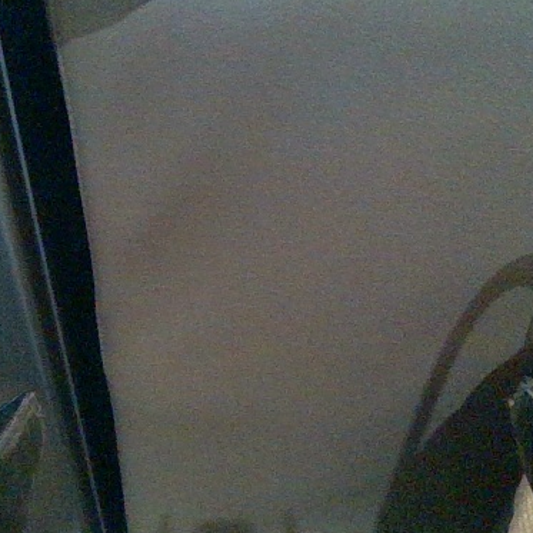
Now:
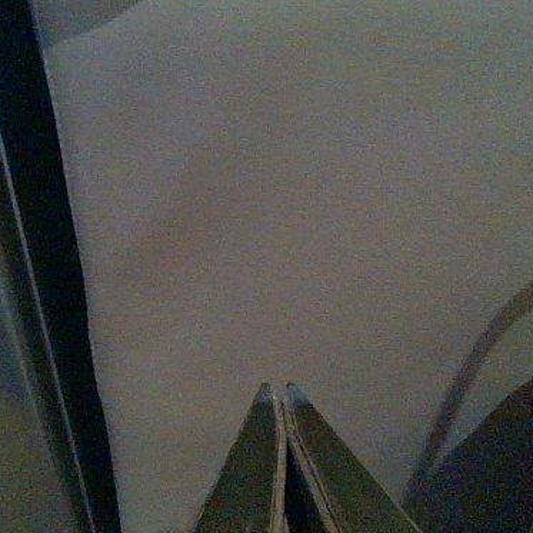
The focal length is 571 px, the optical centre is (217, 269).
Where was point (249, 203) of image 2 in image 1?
[247, 191]
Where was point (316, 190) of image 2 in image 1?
[309, 179]
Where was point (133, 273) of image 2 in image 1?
[139, 257]
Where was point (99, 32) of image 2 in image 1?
[109, 32]
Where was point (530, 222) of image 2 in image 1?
[509, 209]
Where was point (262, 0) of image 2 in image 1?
[258, 3]
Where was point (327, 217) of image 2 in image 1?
[320, 204]
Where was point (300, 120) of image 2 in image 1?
[294, 113]
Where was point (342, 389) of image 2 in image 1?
[335, 369]
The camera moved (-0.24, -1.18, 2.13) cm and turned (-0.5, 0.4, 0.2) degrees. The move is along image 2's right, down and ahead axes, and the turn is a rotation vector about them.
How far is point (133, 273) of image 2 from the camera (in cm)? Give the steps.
Match in image 1: (139, 257)
Lens distortion: small
Without the rotation = (139, 257) rotated by (0.5, -0.4, -0.2) degrees = (135, 252)
Shift in y = 252 - 273 = -21 px
Pixels from centre = 252 - 269 = -17 px
Depth = (focal length * move down - pixels from centre * move ahead) / shift = (571 * (-1.18) - (-17) * 2.13) / (-21) = (-673.78 - (-36.21)) / (-21) = -637.57 / (-21) = 30.4 cm
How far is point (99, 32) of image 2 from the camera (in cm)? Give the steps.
Match in image 1: (109, 32)
Lens distortion: small
Without the rotation = (109, 32) rotated by (0.5, -0.4, -0.2) degrees = (104, 26)
Shift in y = 26 - 32 = -6 px, too small to triangulate
Estimated depth ~ 24.5 cm
